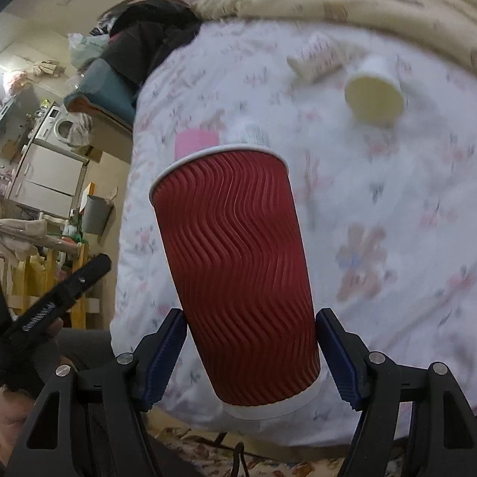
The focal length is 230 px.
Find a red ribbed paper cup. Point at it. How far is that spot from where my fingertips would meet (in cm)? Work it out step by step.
Where the fingertips would meet: at (252, 316), depth ≈ 12.9 cm
Red ribbed paper cup: at (223, 202), depth ≈ 9.1 cm
Ahead = object depth - fingertip depth = 9.1 - 12.9 = -3.8 cm
Right of the fingertips ≈ -1.2 cm
Down from the fingertips ≈ -5.6 cm
Straight-line distance = sqrt(ahead^2 + right^2 + down^2) = sqrt((-3.8)^2 + (-1.2)^2 + (-5.6)^2) = 6.9 cm
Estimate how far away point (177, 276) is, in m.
0.101
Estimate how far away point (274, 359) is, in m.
0.090
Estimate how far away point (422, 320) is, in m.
0.157
